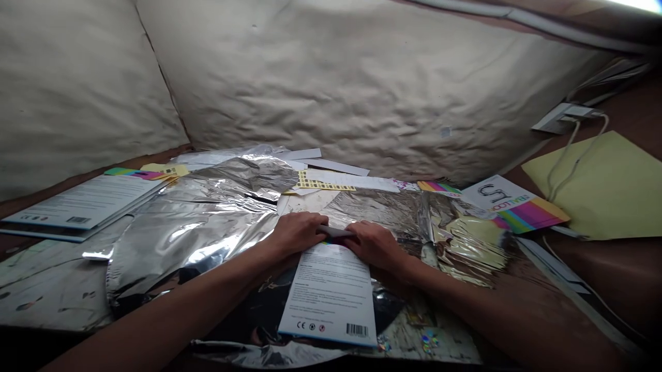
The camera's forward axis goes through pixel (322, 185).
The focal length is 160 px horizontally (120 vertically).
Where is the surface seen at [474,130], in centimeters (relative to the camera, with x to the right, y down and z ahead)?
(47.2, -22.8, 50.4)

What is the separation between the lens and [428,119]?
484 millimetres

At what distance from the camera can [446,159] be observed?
1.972 feet

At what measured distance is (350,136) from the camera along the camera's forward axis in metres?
0.543

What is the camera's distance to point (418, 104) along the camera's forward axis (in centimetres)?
45.5

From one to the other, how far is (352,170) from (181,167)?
565mm

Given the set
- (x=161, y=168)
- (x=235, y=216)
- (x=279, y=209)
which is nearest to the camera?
(x=235, y=216)

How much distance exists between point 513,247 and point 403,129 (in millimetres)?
553

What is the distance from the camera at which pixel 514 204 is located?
20.76 inches

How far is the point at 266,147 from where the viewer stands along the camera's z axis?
59.3cm

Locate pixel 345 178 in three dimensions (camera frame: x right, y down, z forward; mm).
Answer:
(87, -36, 628)

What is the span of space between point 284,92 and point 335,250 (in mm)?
556

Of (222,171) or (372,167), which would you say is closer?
(222,171)

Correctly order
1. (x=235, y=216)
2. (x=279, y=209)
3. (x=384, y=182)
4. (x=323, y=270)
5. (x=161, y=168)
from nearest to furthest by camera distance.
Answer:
(x=323, y=270)
(x=235, y=216)
(x=279, y=209)
(x=161, y=168)
(x=384, y=182)

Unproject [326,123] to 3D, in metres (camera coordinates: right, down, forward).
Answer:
(0.009, -0.265, 0.517)

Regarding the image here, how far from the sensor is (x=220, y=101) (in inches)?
19.24

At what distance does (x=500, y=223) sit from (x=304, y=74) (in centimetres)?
84.1

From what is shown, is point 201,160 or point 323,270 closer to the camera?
point 323,270

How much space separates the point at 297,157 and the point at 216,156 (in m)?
0.273

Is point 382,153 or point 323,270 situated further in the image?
point 382,153

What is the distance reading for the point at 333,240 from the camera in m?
0.356

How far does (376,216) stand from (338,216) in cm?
11.5

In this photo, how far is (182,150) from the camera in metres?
0.590
